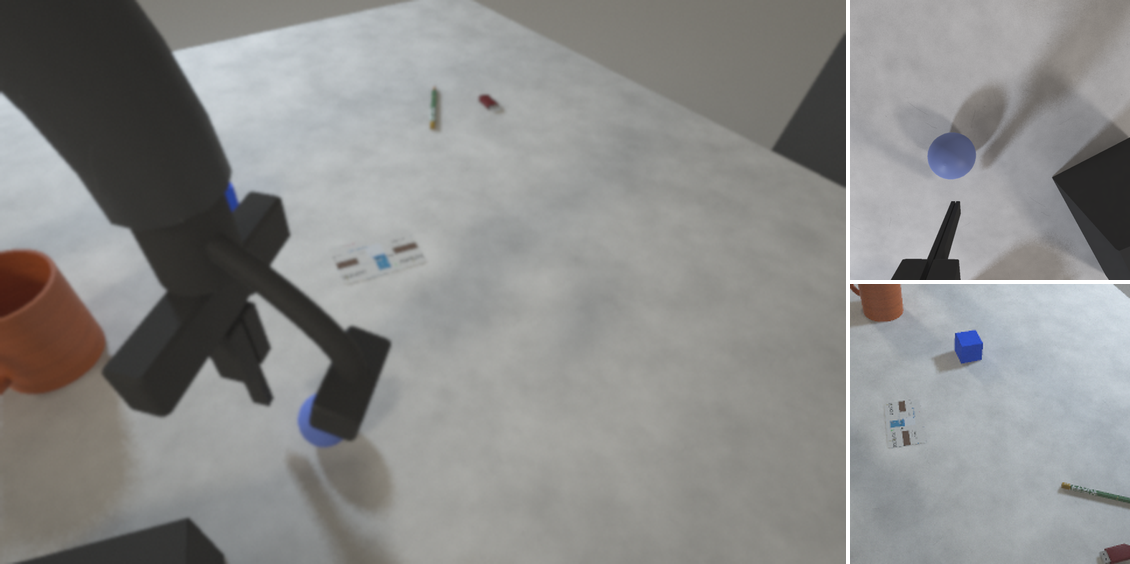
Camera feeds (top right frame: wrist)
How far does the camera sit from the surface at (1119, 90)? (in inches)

4.8 inches

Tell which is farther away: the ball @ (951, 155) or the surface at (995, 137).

The surface at (995, 137)

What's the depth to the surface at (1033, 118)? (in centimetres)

12.7 centimetres

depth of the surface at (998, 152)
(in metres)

0.135 metres

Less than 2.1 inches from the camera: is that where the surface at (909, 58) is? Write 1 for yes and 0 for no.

0

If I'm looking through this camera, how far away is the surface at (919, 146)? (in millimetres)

134 millimetres

